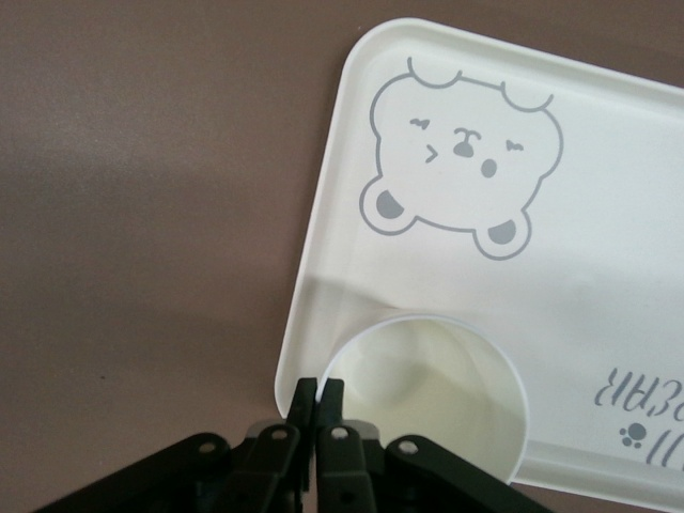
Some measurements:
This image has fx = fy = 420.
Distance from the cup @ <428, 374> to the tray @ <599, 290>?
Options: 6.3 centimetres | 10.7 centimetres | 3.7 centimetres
10.7 centimetres
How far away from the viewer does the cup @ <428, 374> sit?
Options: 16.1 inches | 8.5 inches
8.5 inches
